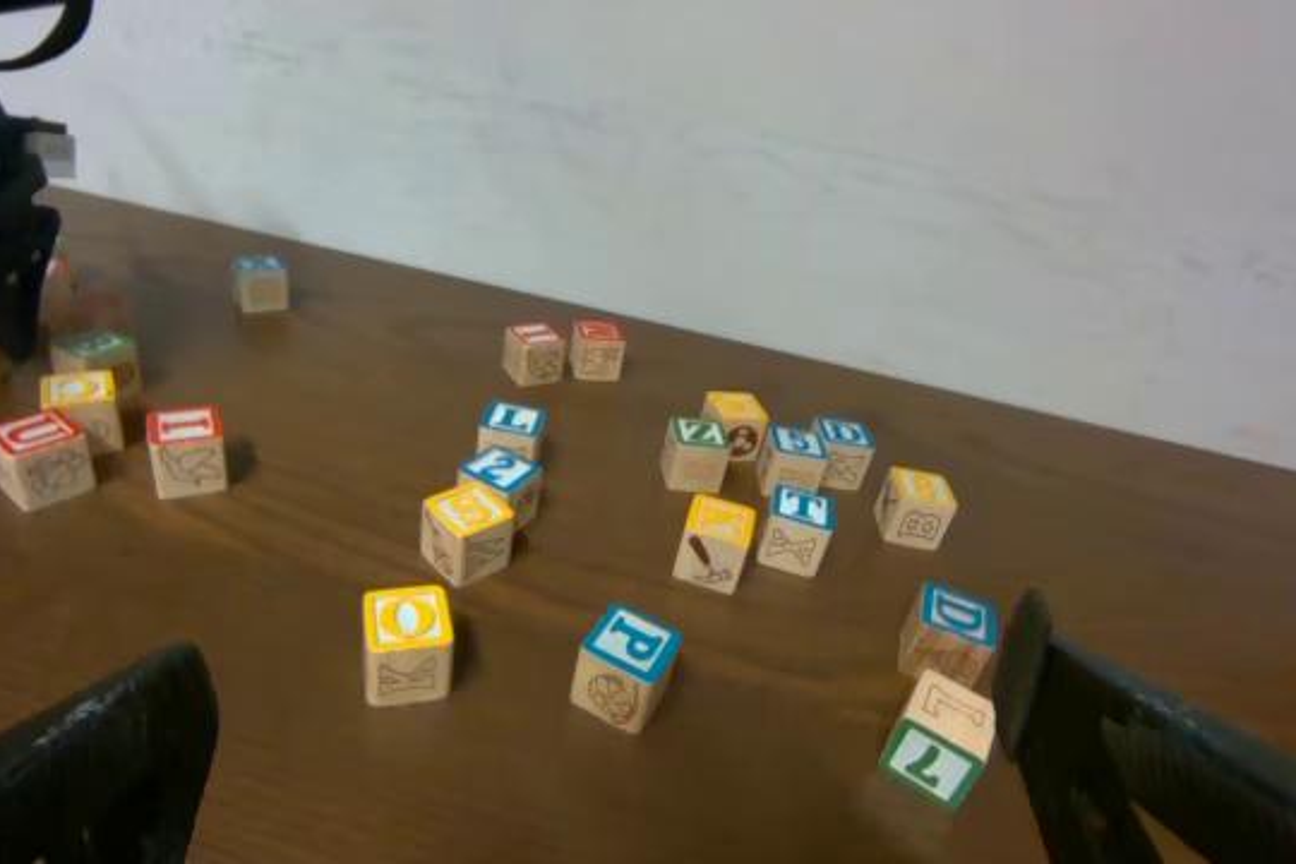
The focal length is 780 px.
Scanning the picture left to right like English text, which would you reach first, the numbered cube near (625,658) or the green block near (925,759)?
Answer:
the numbered cube
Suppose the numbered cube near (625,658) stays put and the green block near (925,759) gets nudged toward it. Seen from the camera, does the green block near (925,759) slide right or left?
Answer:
left
